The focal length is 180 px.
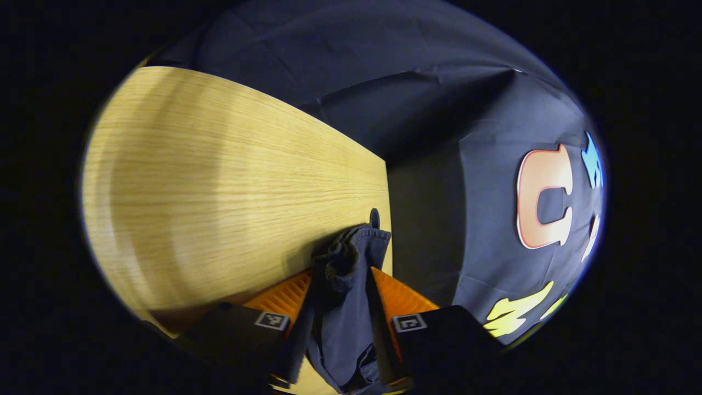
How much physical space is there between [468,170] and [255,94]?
0.375 meters

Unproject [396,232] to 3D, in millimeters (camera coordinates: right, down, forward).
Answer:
(110, 87, 407)

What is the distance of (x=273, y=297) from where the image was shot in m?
0.082

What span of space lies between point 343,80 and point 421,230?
1.435 feet

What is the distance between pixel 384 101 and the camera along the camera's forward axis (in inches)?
14.17

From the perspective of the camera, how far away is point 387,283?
0.109 metres

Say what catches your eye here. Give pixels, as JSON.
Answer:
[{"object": "cuffs", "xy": [351, 258]}]

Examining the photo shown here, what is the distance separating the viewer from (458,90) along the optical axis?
28.1 cm

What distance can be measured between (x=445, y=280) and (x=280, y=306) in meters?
0.389

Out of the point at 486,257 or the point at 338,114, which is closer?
the point at 486,257

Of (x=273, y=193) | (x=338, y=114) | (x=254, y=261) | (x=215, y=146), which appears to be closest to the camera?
(x=215, y=146)

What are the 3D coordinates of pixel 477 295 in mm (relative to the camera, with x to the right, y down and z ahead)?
(311, 265, 284)

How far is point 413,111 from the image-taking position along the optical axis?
1.147ft

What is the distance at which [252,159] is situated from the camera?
9.5 cm

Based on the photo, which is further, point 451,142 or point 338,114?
point 338,114

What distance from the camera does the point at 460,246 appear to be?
0.310 m

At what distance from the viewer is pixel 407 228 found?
1.275 feet

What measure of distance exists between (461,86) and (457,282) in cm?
53.2
